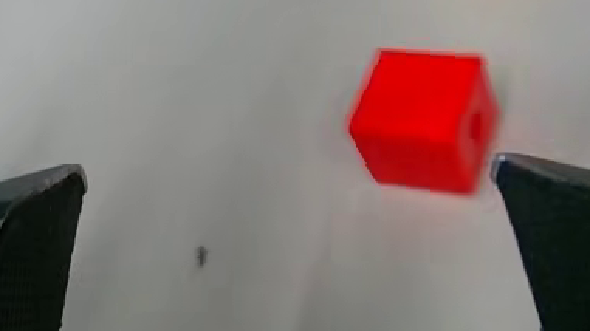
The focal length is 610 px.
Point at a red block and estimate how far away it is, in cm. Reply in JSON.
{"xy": [423, 119], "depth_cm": 15.4}
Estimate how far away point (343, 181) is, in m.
0.190
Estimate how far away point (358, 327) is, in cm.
15.9
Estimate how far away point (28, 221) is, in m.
0.078
